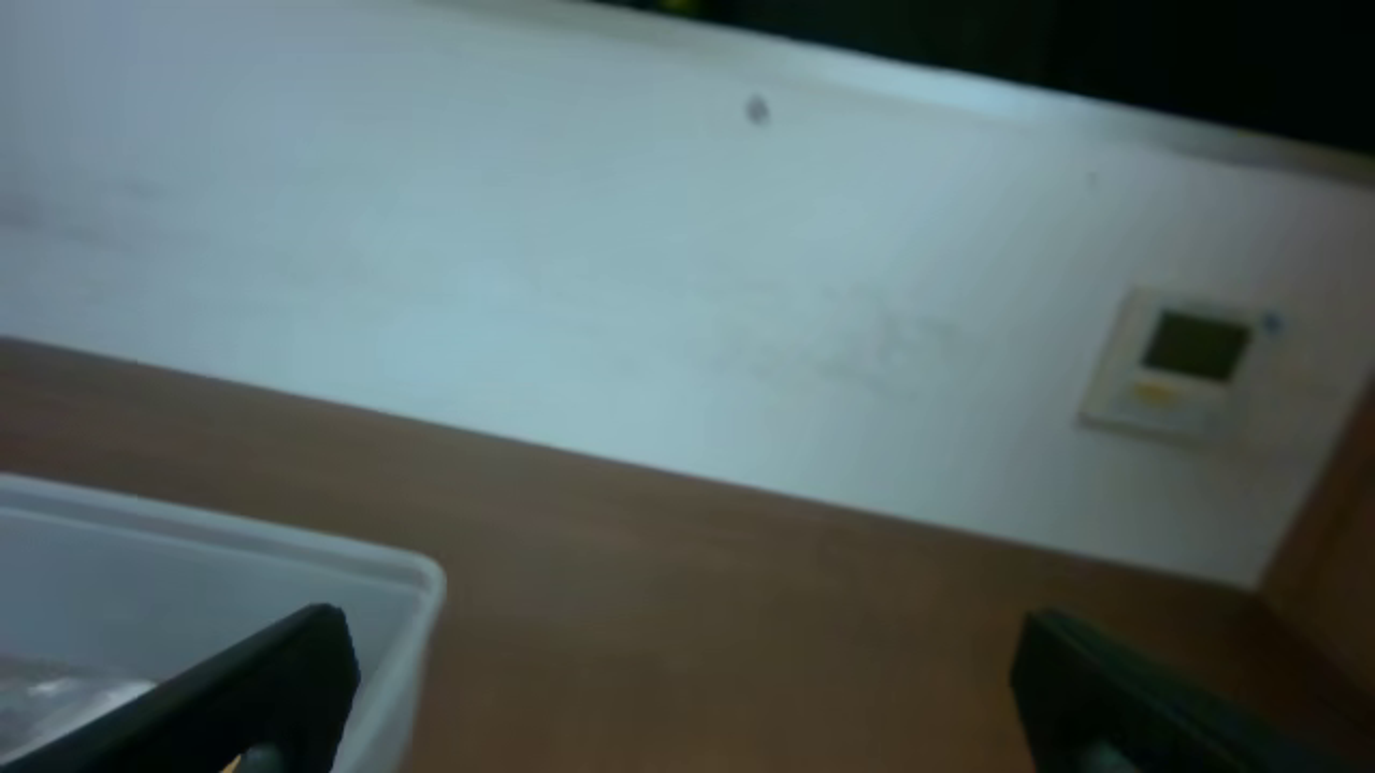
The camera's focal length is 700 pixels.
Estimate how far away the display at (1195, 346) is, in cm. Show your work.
True size ≈ 7.7 cm
Endpoints: (1151, 338), (1240, 354)
Size in the image = √((1240 − 1151)² + (354 − 338)²) = 90 px
Depth = focal length × true size ÷ size in the image = 700 × 7.7 ÷ 90 = 59.9 cm
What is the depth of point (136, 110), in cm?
60.6
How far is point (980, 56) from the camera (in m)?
0.548
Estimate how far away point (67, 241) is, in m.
0.650
